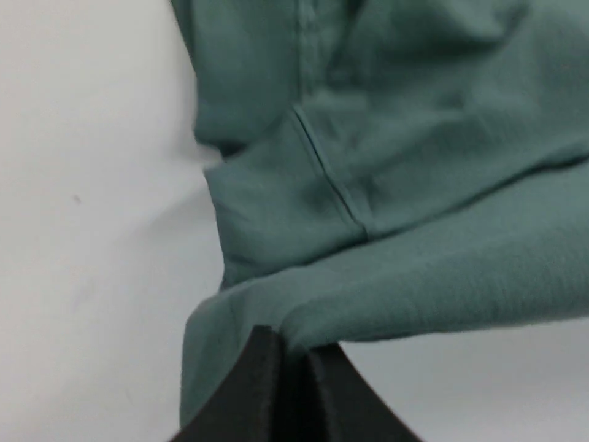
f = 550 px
closer to viewer the spot at (39, 270) vs the spot at (421, 53) ... The spot at (421, 53)
Euclidean distance the spot at (39, 270) to the spot at (473, 182) ... 0.249 metres
lens-to-spot at (419, 88) distance ... 0.262 metres
camera depth of the spot at (292, 181) ... 0.268 metres
